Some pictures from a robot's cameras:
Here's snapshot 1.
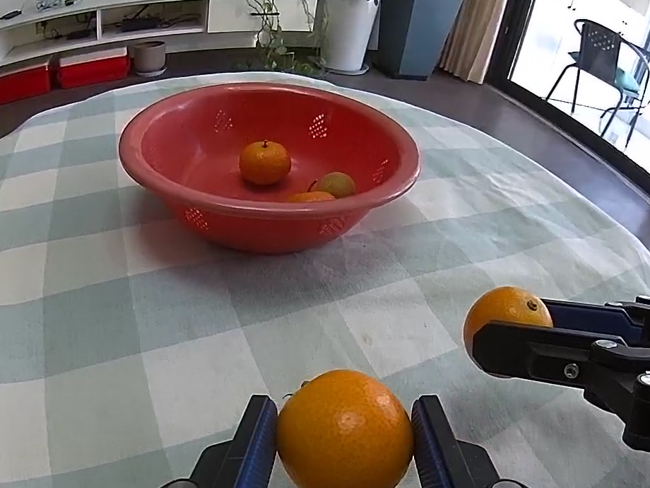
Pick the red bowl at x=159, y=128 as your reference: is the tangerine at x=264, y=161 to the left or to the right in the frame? right
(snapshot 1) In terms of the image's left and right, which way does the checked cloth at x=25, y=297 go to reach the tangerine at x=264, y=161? right
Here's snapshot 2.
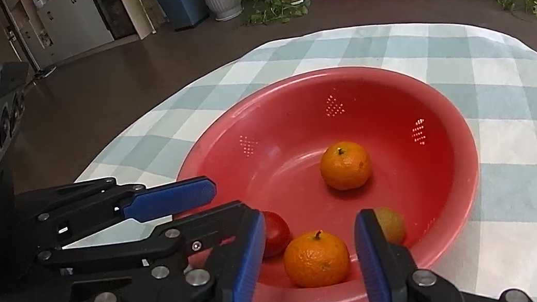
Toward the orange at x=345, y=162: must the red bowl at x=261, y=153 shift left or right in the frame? right
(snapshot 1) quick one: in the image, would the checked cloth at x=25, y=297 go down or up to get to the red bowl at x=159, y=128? up
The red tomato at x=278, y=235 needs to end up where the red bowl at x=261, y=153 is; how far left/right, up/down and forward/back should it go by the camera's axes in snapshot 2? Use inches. left 0.8 / up 2.0 / forward 2.4
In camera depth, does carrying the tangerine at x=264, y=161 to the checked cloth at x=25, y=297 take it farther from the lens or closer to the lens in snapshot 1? closer
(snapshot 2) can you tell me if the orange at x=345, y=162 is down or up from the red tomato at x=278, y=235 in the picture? up
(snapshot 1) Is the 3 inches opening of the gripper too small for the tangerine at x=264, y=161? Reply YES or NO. NO
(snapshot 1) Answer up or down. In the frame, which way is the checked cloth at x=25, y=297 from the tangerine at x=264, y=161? down
